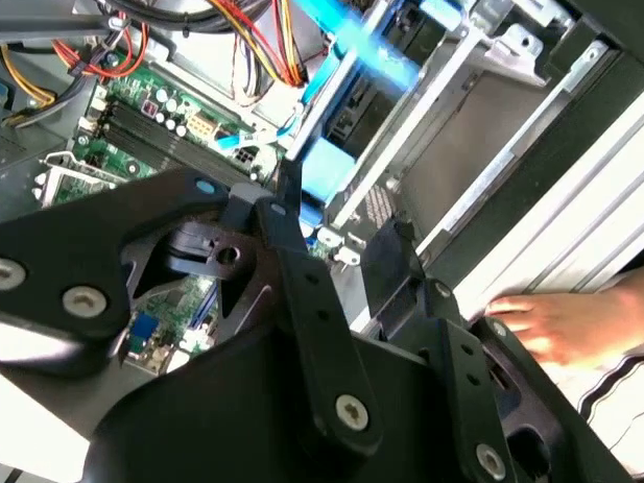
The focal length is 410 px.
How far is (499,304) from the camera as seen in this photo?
0.412 m

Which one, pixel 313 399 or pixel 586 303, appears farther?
pixel 586 303

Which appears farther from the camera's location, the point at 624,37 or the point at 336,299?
the point at 624,37

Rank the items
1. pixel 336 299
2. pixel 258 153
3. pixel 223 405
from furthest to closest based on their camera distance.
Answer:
pixel 258 153, pixel 336 299, pixel 223 405

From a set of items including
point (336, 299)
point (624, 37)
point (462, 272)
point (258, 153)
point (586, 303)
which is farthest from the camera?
point (586, 303)

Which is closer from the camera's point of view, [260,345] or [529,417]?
[260,345]

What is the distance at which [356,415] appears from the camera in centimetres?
6.4

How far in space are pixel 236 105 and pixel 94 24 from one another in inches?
4.18

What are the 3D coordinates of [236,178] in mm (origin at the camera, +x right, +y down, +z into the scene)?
(-72, -53, 346)

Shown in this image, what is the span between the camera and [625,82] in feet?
0.523

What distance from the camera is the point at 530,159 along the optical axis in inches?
6.88

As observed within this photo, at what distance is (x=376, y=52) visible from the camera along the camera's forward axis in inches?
6.84

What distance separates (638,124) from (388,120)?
27.1cm

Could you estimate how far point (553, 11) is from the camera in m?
0.154

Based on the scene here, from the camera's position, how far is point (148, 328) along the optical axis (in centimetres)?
42.0

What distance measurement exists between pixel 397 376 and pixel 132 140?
32.0 centimetres

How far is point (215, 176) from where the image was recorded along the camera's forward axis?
1.137 ft

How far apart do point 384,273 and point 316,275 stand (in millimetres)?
51

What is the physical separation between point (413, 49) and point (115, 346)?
0.543ft

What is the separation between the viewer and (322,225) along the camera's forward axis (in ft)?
0.694

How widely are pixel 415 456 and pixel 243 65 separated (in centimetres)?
28.9

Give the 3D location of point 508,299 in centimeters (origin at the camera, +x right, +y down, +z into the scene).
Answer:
(18.5, 5.8, 41.0)

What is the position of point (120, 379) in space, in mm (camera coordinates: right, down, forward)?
(-33, 22, 66)
